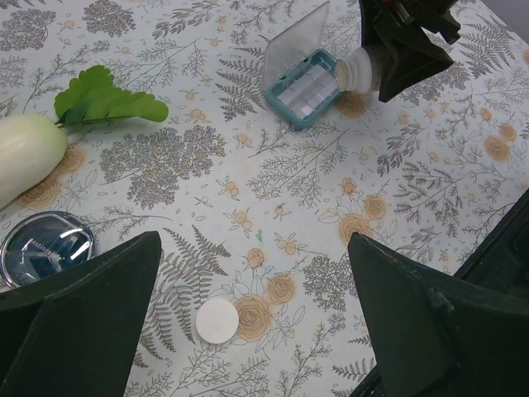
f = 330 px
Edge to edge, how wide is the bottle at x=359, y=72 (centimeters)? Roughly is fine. ~5 cm
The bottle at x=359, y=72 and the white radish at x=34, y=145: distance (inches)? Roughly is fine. ~13 in
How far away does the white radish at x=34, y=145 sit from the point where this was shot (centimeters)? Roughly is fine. ~28 cm
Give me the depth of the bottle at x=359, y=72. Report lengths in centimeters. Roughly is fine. ~35 cm
